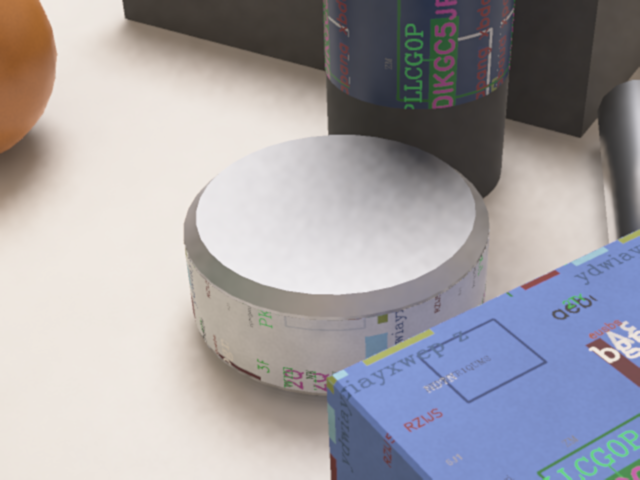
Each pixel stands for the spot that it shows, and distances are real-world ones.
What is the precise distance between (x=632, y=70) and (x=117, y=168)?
7.96 inches

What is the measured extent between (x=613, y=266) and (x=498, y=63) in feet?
0.444

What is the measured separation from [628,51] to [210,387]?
0.218m

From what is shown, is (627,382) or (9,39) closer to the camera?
(627,382)

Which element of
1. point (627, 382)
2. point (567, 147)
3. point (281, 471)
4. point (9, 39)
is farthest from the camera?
point (567, 147)

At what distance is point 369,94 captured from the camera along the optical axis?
13.15 inches

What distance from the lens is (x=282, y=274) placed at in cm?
27.6

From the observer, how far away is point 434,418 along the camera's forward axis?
0.182 meters

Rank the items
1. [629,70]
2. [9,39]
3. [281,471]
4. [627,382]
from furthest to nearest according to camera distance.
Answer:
[629,70], [9,39], [281,471], [627,382]

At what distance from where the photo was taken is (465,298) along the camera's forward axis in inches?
11.24

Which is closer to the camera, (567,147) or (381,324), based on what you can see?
(381,324)

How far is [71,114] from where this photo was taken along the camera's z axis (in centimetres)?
41.8

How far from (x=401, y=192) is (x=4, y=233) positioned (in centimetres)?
13.7

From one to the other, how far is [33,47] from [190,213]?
102 millimetres

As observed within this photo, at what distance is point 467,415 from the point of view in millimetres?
182

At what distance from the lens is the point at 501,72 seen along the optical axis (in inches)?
13.36

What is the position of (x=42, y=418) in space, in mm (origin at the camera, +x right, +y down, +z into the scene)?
(-73, 47, 287)

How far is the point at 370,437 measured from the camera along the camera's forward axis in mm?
185

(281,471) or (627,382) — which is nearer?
(627,382)

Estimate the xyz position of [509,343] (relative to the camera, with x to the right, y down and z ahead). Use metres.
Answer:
(0.034, 0.019, 0.197)

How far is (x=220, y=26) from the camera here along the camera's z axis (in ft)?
1.498

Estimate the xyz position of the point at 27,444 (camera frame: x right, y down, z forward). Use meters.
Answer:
(-0.075, 0.053, 0.279)
